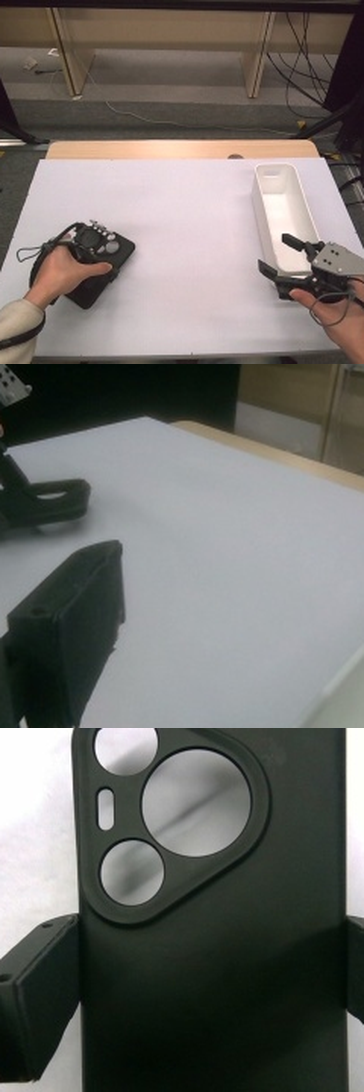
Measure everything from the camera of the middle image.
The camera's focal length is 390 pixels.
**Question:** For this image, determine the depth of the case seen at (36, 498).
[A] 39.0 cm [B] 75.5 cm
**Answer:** A

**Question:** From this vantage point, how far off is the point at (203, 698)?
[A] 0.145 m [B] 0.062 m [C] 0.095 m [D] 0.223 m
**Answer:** D

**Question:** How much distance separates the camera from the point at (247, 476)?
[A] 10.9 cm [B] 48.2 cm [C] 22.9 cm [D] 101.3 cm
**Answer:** B

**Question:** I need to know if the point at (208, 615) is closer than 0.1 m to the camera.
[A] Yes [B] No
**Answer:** B

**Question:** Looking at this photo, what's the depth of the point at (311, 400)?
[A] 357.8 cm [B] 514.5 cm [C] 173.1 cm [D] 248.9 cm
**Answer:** C

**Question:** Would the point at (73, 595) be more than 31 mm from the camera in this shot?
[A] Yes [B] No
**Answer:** A

